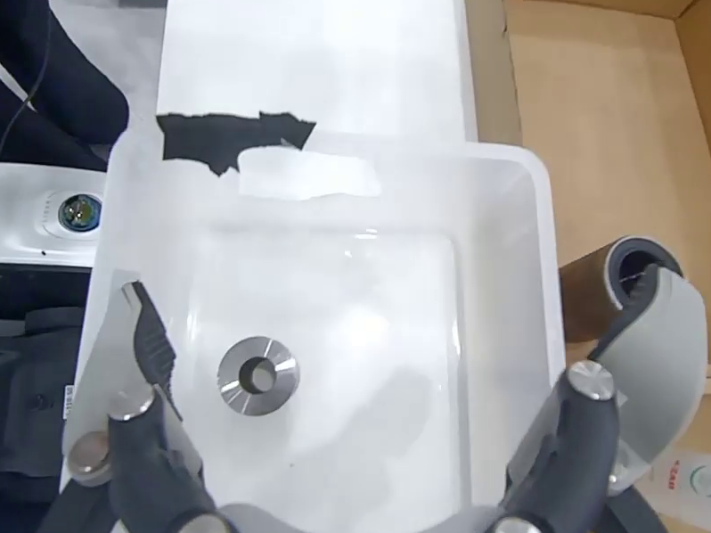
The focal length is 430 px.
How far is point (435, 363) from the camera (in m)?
0.271
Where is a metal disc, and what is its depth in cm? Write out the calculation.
Pixel: (257, 377)
Opposite edges: (228, 405), (286, 346)
Size in the image = sqrt((286 - 228)^2 + (405 - 346)^2) = 83 px
Real size ≈ 3.8 cm
Depth = focal length * real size / size in the image = 430 * 3.8 / 83 = 19.7 cm
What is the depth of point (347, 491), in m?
0.245
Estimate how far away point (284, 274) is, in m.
0.272
